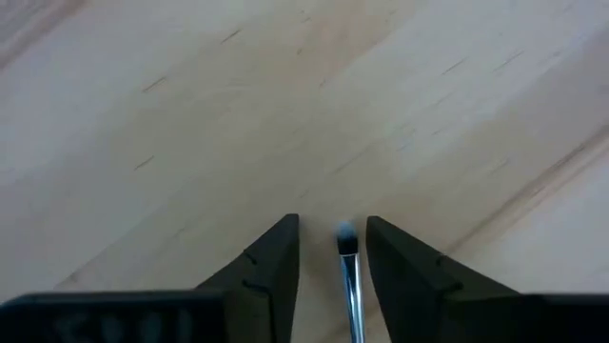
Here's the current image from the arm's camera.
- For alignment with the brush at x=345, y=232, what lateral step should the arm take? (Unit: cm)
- right by 0.4 centimeters
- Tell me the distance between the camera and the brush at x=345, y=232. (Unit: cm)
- 10.9 centimeters
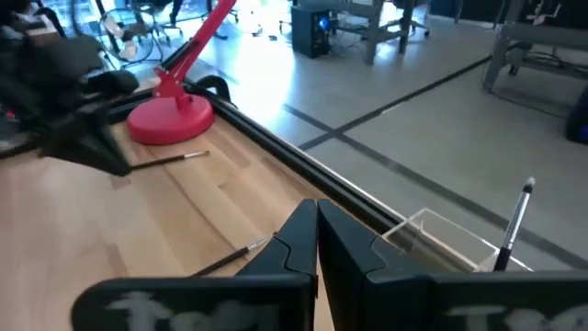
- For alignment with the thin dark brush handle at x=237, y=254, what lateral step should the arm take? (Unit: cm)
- left by 6.7 centimeters
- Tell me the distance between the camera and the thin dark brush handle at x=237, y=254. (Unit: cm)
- 30.9 centimeters
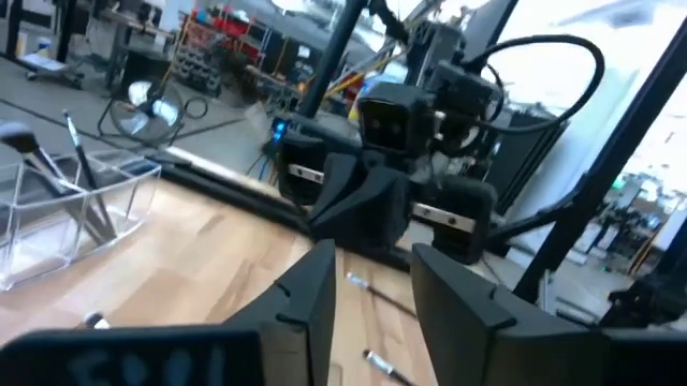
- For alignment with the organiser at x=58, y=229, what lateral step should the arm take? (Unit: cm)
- left by 28.1 centimeters
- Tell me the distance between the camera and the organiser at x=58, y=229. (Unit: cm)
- 32.2 centimeters
